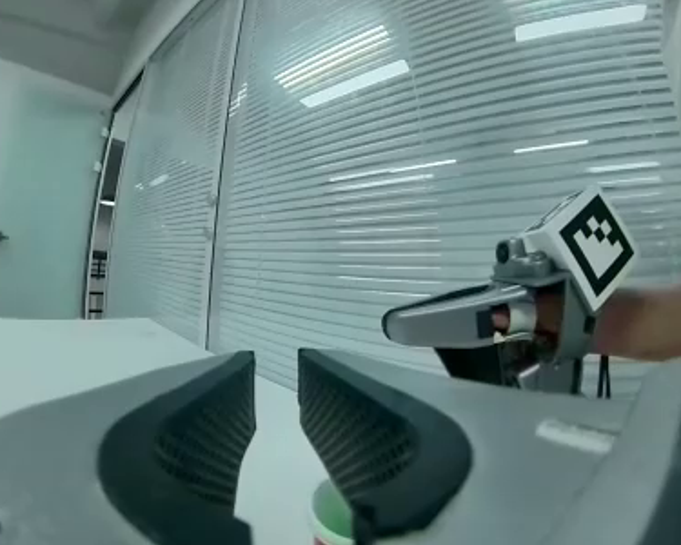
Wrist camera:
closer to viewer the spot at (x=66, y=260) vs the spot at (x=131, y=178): the spot at (x=131, y=178)
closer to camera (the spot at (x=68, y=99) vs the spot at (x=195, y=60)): the spot at (x=195, y=60)
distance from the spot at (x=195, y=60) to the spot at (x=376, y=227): 115 centimeters
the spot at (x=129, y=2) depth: 132 centimeters
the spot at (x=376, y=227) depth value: 51 centimeters
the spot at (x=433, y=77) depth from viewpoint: 44 centimeters
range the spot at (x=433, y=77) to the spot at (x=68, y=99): 288 centimeters
